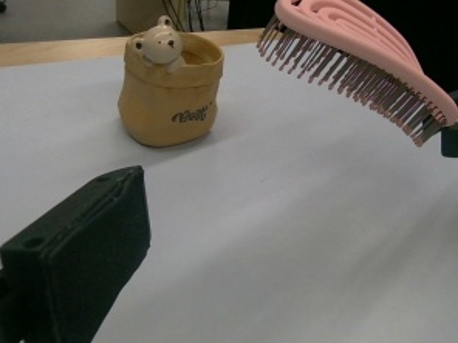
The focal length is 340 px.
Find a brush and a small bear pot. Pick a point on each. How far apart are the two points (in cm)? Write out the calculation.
Brush: pixel (327, 40), depth ≈ 15.1 cm
Small bear pot: pixel (167, 99), depth ≈ 26.1 cm
Offset across the image ≈ 10.7 cm
Depth offset = 26.1 − 15.1 = 11.0 cm
Straight-line distance = √(offset across the image² + depth offset²) = √(10.7² + 11.0²) = 15.3 cm
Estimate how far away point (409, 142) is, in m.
0.417
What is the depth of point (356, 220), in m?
0.286
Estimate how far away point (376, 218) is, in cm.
29.4
